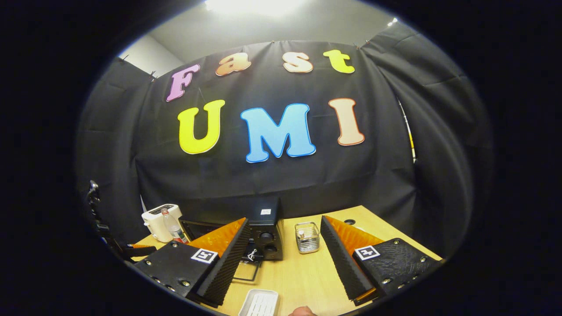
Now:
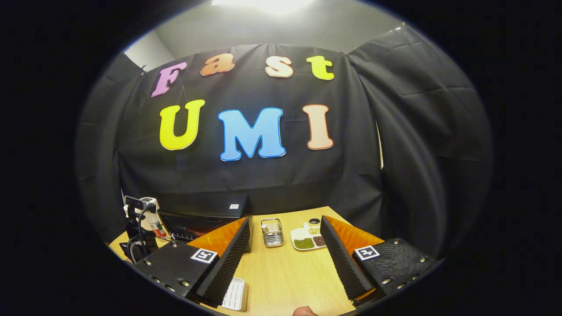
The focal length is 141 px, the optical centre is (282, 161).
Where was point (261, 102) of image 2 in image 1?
[284, 99]
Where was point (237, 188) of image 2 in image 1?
[266, 191]
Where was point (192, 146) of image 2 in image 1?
[215, 148]
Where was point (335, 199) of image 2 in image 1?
[369, 197]
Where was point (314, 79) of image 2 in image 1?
[335, 73]
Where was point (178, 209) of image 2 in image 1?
[204, 216]
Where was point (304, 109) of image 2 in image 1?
[331, 103]
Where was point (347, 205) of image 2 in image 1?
[382, 203]
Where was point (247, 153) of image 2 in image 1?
[275, 153]
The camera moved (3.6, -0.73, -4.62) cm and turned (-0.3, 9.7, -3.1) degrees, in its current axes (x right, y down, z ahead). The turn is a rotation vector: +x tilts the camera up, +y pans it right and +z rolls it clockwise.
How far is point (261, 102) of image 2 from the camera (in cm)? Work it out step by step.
In image 1: (284, 99)
Lens distortion: too large to triangulate
Estimated depth ≈ 69.9 cm
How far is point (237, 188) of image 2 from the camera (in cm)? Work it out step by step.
In image 1: (266, 191)
Lens distortion: too large to triangulate
Estimated depth ≈ 68.5 cm
